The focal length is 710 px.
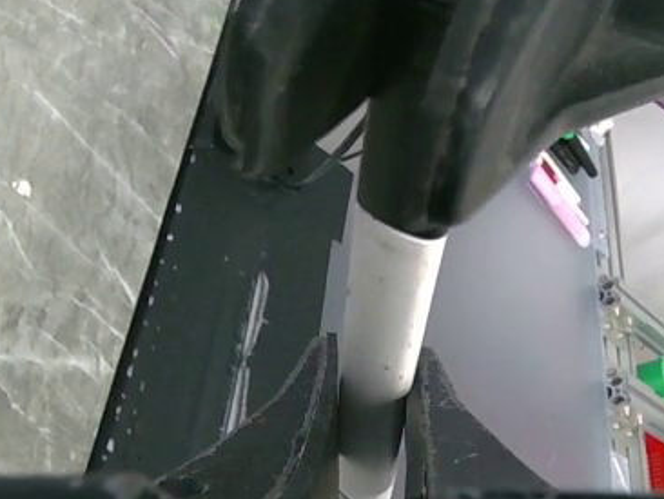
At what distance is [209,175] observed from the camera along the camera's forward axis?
453mm

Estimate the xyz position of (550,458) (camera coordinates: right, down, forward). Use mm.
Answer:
(193, 184, 603)

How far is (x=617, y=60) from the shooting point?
0.307 feet

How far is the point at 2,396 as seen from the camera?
0.33 meters

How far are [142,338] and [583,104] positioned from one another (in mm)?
336

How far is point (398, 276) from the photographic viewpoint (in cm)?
10.1

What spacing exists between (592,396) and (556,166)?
25.9 cm

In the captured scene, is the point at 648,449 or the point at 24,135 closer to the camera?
the point at 24,135

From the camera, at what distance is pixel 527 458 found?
1.899 ft

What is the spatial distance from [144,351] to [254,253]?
0.10 m

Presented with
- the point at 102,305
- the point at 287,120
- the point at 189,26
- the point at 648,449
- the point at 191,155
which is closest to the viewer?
the point at 287,120

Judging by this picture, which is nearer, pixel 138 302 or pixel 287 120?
pixel 287 120

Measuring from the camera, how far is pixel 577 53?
83mm

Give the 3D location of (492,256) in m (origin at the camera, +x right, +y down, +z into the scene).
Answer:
(0.149, 0.007, 0.646)

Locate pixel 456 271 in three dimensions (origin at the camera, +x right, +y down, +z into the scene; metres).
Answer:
(0.107, 0.019, 0.598)

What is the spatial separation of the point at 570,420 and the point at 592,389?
2.64 inches

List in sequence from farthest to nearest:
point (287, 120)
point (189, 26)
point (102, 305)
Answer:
point (189, 26)
point (102, 305)
point (287, 120)

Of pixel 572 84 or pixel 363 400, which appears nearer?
pixel 572 84

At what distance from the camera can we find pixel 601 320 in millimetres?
761

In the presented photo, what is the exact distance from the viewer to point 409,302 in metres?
0.10

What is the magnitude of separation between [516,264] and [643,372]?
259 millimetres

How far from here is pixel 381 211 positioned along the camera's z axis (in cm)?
9.5

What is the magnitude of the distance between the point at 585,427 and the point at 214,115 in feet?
1.48
